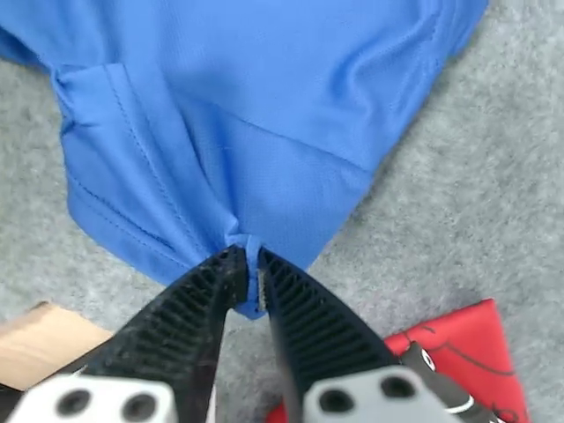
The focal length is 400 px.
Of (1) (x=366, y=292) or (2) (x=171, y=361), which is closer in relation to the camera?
(2) (x=171, y=361)

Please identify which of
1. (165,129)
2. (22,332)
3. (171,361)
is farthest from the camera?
(22,332)

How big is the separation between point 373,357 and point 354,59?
14.6 centimetres

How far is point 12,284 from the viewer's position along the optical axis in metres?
0.20

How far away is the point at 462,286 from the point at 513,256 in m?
0.03

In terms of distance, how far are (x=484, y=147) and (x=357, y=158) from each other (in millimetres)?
75

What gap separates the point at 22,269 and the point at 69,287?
0.02 meters

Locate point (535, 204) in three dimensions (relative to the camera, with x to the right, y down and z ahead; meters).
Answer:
(0.144, -0.001, 0.224)

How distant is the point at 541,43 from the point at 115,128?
0.705ft

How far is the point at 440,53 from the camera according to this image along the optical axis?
191 mm

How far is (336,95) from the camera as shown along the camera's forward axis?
0.631 feet

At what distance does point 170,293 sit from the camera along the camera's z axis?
0.10 metres

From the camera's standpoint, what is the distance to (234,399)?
22.3 cm

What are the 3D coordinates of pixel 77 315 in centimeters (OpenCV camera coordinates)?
(-10.3, 5.7, 21.0)

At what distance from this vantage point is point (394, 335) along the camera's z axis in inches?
8.86

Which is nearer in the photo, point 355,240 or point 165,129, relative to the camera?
point 165,129

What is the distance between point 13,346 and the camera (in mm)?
209

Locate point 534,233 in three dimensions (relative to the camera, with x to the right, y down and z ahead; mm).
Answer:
(146, 16, 228)

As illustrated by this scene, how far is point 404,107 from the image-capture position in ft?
0.64

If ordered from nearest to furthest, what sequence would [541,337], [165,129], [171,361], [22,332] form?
1. [171,361]
2. [165,129]
3. [22,332]
4. [541,337]

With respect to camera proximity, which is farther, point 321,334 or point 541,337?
point 541,337

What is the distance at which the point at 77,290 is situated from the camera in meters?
0.20

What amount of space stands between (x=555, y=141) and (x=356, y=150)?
11.7 centimetres
